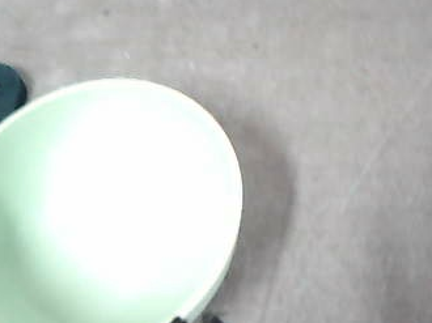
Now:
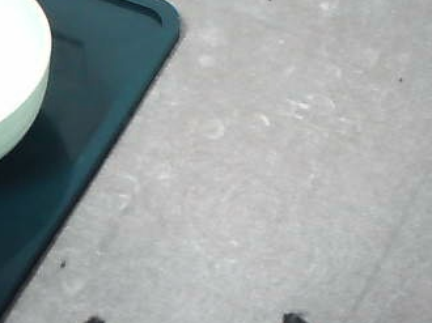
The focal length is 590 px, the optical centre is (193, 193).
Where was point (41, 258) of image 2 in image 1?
out of view
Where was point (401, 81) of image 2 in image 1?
[256, 47]
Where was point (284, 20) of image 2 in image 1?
[125, 30]
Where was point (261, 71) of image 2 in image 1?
hidden
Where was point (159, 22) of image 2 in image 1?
out of view
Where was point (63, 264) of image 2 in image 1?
out of view
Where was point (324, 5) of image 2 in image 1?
out of view
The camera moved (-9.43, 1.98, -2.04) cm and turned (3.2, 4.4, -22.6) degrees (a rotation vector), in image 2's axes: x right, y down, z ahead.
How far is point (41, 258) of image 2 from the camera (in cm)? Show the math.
In image 1: out of view, so can't triangulate
Depth by eye ≈ 29.2 cm
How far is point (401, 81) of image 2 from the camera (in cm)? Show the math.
In image 1: (256, 47)
Lens distortion: small
Without the rotation = (256, 47) rotated by (-3.2, -4.4, 22.6) degrees = (255, 108)
Parallax in x = 255 - 401 = -146 px
Pixels from centre = 255 - 193 = 62 px
Depth = (focal length * move right - pixels from centre * move ahead) / parallax = (590 * (-9.43) - 62 * (-2.04)) / (-146) = (-5563.7 - (-126.48)) / (-146) = -5437.22 / (-146) = 37.2 cm
